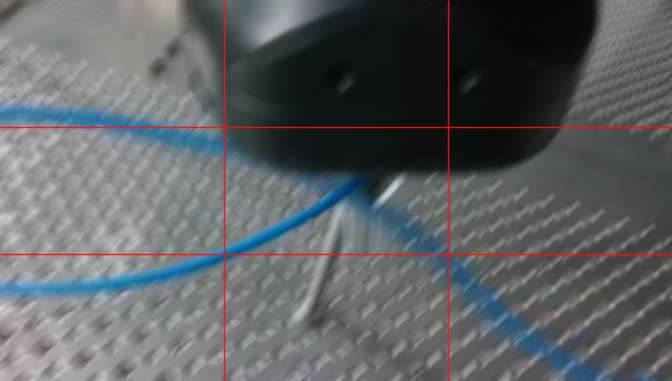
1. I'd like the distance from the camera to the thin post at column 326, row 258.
273 mm.
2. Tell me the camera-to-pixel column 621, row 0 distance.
737 mm.
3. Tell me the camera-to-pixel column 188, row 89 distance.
423 mm.
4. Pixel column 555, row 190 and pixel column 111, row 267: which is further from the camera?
Pixel column 555, row 190.
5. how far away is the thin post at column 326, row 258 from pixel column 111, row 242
128 mm.
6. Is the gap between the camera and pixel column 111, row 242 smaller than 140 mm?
No.
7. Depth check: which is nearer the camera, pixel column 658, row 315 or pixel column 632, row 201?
Pixel column 658, row 315.
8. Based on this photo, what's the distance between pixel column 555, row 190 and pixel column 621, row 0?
436 mm.
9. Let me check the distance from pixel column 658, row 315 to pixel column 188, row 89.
361 mm.
